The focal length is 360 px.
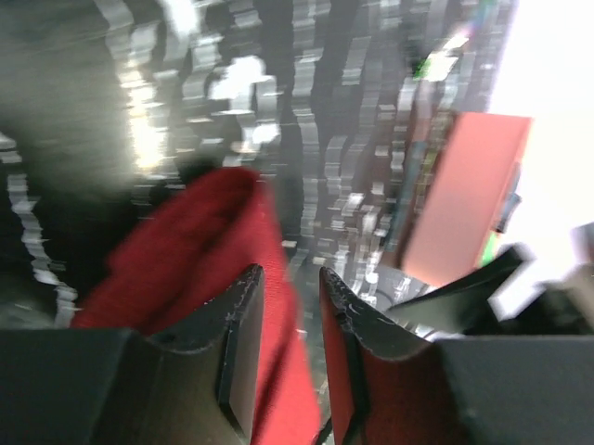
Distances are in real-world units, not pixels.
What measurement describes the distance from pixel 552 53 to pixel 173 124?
0.653m

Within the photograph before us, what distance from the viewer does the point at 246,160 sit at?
0.529 ft

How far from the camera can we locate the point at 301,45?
0.165 meters

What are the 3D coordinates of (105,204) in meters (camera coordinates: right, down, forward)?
(-0.061, -0.007, 0.114)

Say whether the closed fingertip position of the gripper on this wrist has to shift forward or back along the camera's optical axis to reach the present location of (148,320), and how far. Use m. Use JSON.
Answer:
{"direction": "back", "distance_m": 0.026}

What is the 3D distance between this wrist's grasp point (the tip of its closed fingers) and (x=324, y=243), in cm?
10.9

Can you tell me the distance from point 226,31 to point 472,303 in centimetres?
28.5

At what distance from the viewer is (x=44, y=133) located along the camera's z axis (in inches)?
3.70

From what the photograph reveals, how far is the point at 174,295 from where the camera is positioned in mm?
130

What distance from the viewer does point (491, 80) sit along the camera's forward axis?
0.548m

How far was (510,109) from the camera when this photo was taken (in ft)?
2.012

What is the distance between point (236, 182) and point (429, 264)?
1.115 ft

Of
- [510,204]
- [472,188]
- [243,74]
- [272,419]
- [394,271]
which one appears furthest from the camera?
[510,204]

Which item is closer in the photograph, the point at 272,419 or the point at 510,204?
the point at 272,419

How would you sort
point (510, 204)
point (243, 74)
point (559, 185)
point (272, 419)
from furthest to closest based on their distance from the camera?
point (559, 185)
point (510, 204)
point (272, 419)
point (243, 74)

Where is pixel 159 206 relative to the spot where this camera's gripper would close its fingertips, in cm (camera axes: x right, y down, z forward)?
(-4.9, -2.6, -1.8)

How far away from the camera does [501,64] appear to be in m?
0.567

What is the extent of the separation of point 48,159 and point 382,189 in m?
0.262

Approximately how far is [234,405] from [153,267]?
0.211 ft

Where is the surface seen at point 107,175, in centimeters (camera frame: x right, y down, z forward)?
(-5.9, -1.6, 11.2)

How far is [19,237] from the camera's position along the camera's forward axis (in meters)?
0.097

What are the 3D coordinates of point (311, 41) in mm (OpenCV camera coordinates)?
(6, -87, 170)

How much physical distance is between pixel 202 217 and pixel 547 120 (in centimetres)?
65.8

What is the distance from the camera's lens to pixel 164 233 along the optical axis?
128mm

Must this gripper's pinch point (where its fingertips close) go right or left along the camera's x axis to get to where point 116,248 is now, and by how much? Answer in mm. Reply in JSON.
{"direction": "left", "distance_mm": 60}

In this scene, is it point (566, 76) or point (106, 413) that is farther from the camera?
point (566, 76)

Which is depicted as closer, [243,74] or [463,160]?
[243,74]
